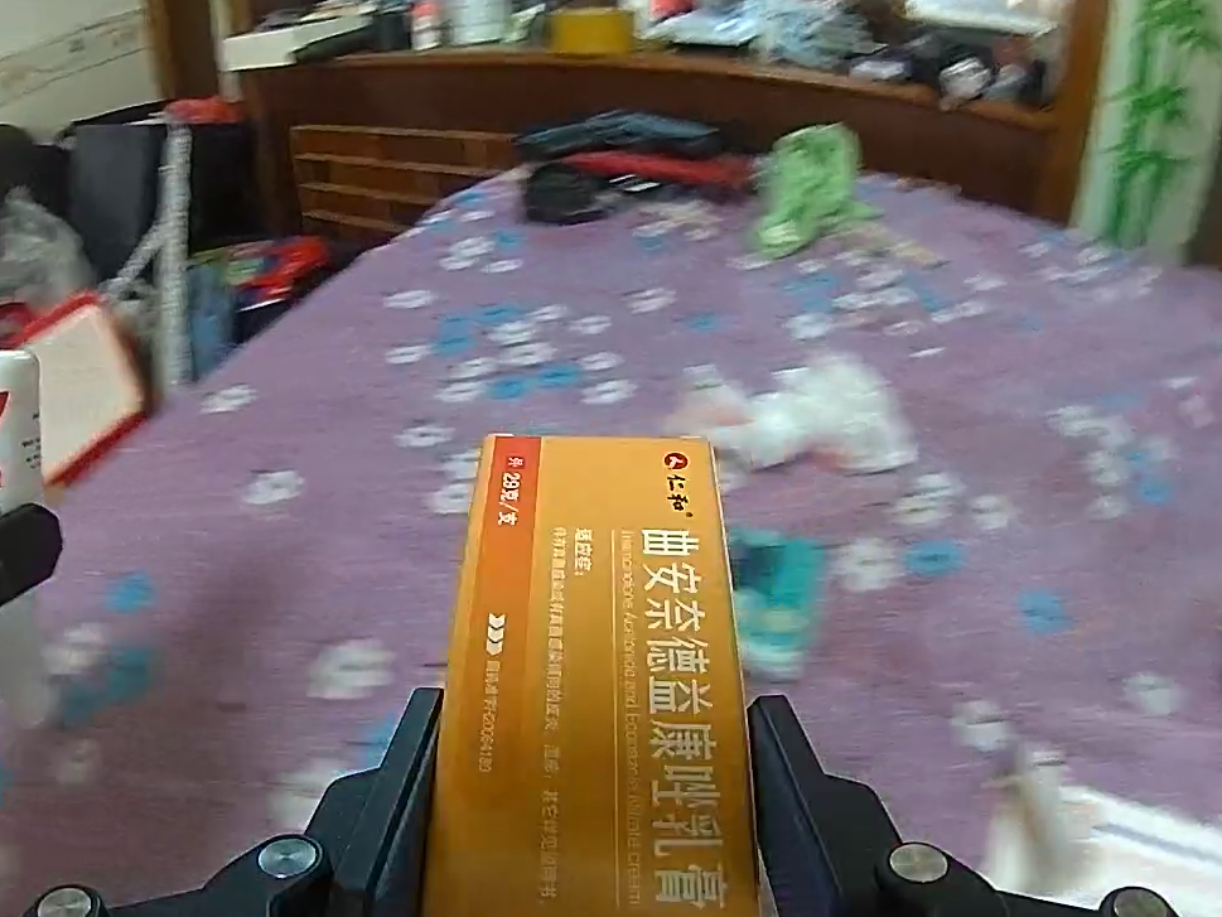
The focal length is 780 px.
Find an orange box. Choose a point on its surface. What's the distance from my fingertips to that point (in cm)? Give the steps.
Where the fingertips would meet: at (602, 724), depth ≈ 12.9 cm
Orange box: at (598, 725), depth ≈ 10.8 cm
Ahead = object depth - fingertip depth = 10.8 - 12.9 = -2.1 cm
Right of the fingertips ≈ -0.1 cm
Down from the fingertips ≈ -0.6 cm
Straight-line distance = sqrt(ahead^2 + right^2 + down^2) = sqrt((-2.1)^2 + (-0.1)^2 + (-0.6)^2) = 2.2 cm
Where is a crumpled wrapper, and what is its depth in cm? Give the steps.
Pixel: (819, 410)
Opposite edges: (675, 414), (903, 414)
Apparent span = 903 - 675 = 228 px
Physical span ≈ 9.9 cm
Depth = focal length * physical span / apparent span = 780 * 9.9 / 228 = 33.9 cm
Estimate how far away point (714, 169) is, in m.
0.571
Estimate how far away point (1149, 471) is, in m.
0.334
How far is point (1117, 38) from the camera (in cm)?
65.1
